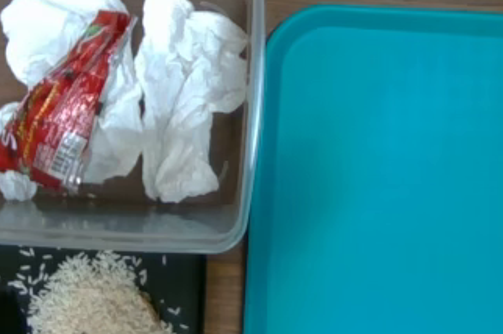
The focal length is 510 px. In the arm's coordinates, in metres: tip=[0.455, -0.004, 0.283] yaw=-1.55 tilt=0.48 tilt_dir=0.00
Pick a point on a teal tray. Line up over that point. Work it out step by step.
Teal tray: pixel (466, 166)
Where the gripper would land: (264, 190)
Offset right in the image ≈ 0.150 m
Offset up in the image ≈ 0.018 m
Image right, in the arm's axes = (cos(yaw), sin(yaw)) = (cos(-1.55), sin(-1.55)) = (0.021, -1.000)
Image up, in the arm's axes = (-sin(yaw), cos(yaw)) = (1.000, 0.021)
Move = offset right × image right + offset up × image up = 0.150 × (0.021, -1.000) + 0.018 × (1.000, 0.021) = (0.021, -0.150) m
New position = tip + move = (0.455, -0.004) + (0.021, -0.150) = (0.476, -0.154) m
Length of the move = √(0.021² + (-0.150)²) = 0.151 m
Lined up before the move (within 0.02 m)? 0.151 ≥ 0.02, so no
